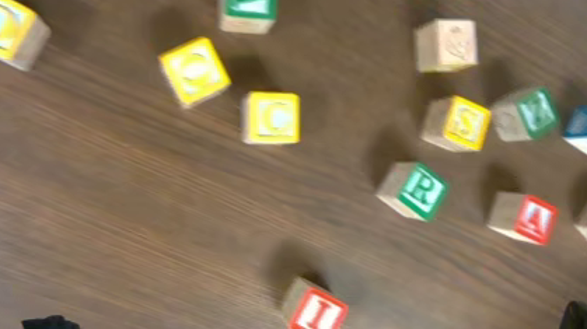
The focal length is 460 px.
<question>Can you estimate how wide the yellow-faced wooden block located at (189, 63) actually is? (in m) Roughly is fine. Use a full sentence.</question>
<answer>Edge to edge, the yellow-faced wooden block located at (189, 63) spans 0.03 meters.</answer>
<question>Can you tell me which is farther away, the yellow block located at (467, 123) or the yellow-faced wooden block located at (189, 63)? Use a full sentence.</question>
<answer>Checking the yellow block located at (467, 123) against the yellow-faced wooden block located at (189, 63), the farther from the camera turns out to be the yellow block.</answer>
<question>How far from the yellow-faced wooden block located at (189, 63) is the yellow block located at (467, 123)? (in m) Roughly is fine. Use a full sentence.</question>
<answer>The real-world distance between the yellow block located at (467, 123) and the yellow-faced wooden block located at (189, 63) is approximately 0.19 meters.</answer>
